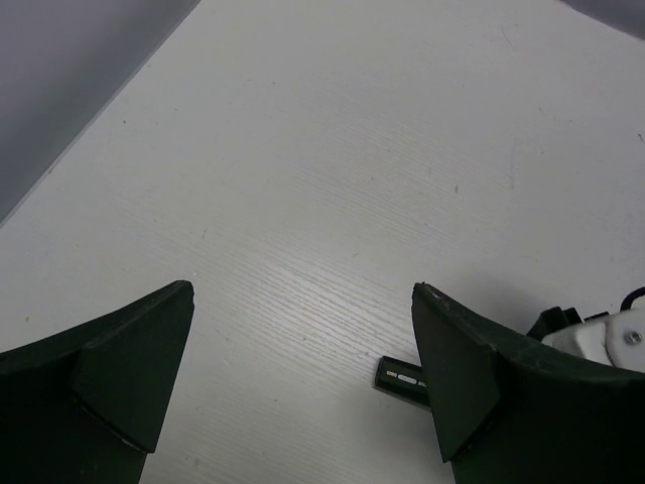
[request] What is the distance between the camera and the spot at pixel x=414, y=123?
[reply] 40.2 cm
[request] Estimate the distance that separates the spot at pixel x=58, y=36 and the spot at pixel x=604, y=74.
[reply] 58.7 cm
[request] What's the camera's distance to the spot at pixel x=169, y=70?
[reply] 37.8 cm
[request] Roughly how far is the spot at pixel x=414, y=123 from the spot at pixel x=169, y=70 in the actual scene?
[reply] 24.6 cm
